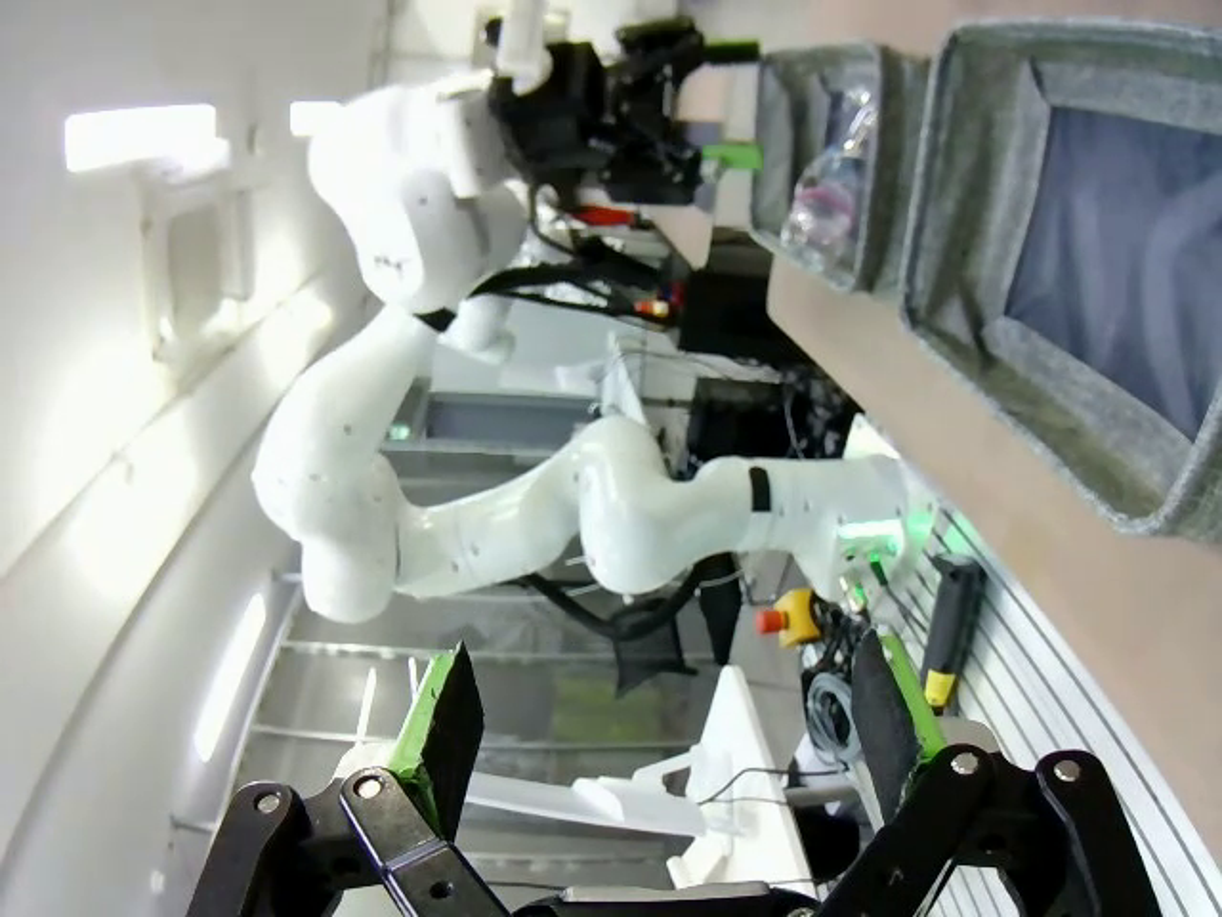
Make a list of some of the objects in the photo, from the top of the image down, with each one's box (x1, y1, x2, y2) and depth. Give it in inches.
1. gray fabric storage bin: [901, 21, 1222, 543], 14.3 in
2. gray fabric storage bin: [750, 44, 928, 294], 27.5 in
3. clear plastic bottle: [781, 88, 876, 273], 23.2 in
4. black yellow handheld tool: [920, 556, 987, 713], 26.0 in

